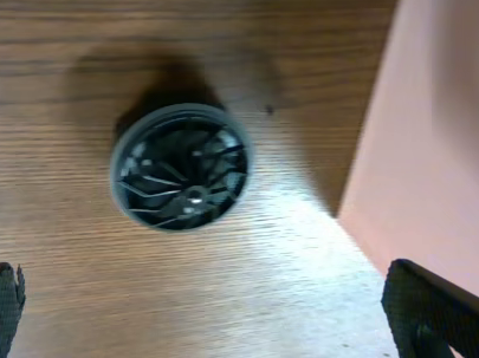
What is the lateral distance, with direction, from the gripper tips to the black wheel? left by 0.008 metres
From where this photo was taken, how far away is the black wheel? 0.136 metres
